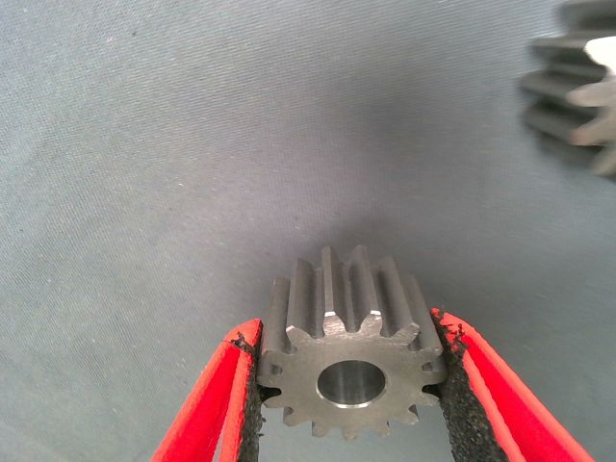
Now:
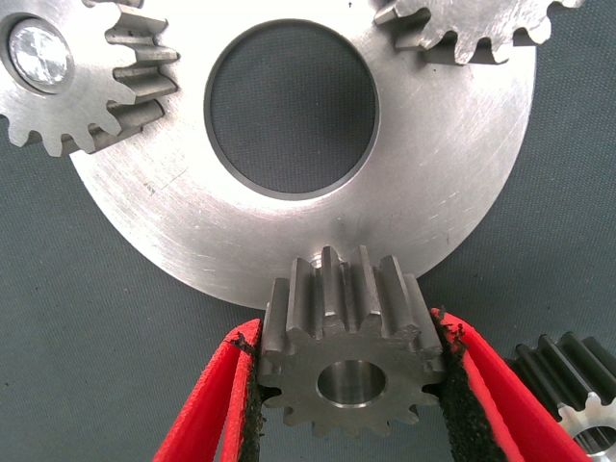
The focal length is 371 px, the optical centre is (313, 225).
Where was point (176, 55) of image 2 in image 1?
out of view
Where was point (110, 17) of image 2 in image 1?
out of view
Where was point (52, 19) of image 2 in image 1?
out of view
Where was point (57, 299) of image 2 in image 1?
out of view
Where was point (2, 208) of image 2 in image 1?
out of view
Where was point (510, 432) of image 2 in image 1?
on the gripper
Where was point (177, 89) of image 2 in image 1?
out of view
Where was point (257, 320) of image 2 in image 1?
on the gripper
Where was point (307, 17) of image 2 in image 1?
out of view
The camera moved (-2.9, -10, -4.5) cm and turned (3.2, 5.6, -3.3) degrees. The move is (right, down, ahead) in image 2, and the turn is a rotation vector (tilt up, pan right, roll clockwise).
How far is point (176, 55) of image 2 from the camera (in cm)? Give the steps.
In image 1: out of view, so can't triangulate
Depth ≈ 9.8 cm
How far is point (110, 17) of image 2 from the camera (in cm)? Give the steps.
In image 1: out of view, so can't triangulate
Depth ≈ 7.3 cm
